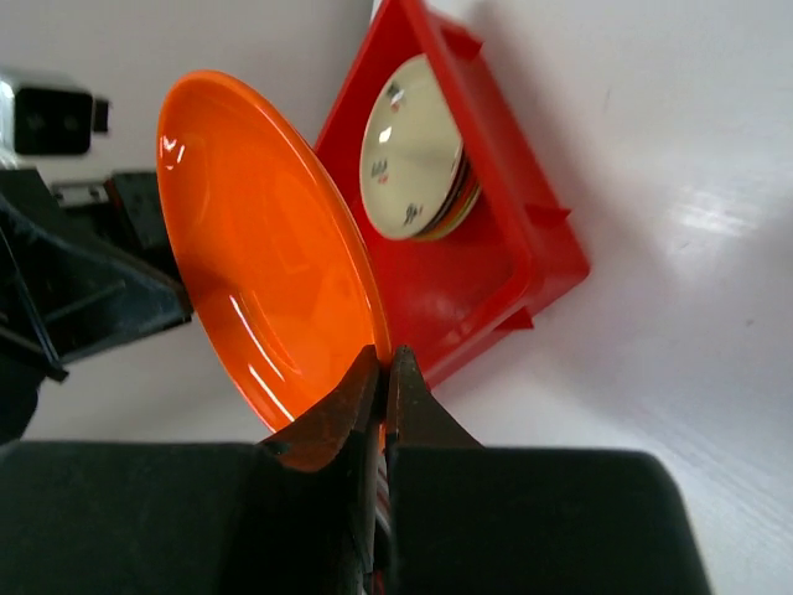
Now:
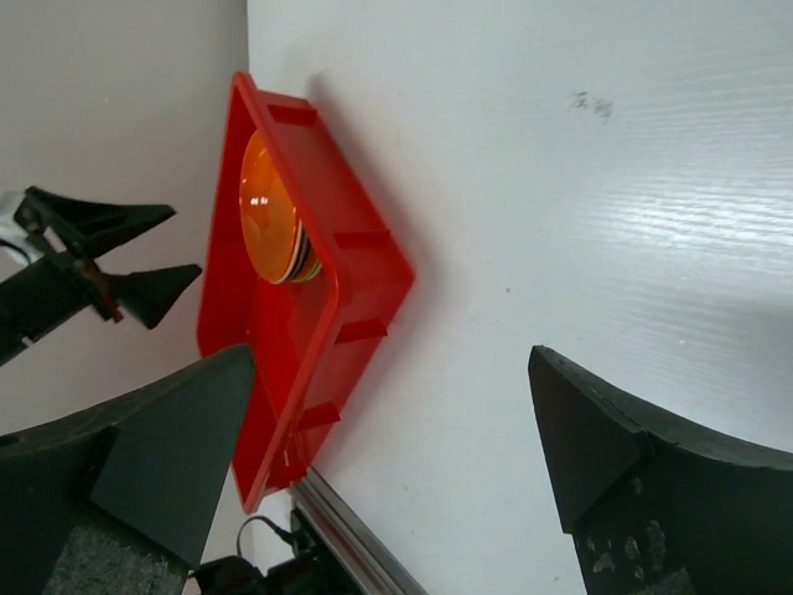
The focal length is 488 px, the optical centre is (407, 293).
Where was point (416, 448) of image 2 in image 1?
hidden
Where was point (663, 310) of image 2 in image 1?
out of view
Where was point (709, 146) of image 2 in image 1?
out of view
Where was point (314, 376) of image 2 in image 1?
[445, 359]
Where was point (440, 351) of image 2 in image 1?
[606, 364]
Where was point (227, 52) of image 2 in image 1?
out of view
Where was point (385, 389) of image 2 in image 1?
[505, 384]
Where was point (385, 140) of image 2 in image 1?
[584, 99]
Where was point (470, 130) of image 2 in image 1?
[740, 112]
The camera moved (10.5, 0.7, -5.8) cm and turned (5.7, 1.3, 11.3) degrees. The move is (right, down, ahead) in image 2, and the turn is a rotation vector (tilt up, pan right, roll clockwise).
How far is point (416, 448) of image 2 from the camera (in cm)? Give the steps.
Same point in image 1: hidden, so can't triangulate
Depth ≈ 40.7 cm
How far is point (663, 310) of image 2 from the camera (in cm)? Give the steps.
Same point in image 1: out of view, so can't triangulate
Depth ≈ 22.3 cm
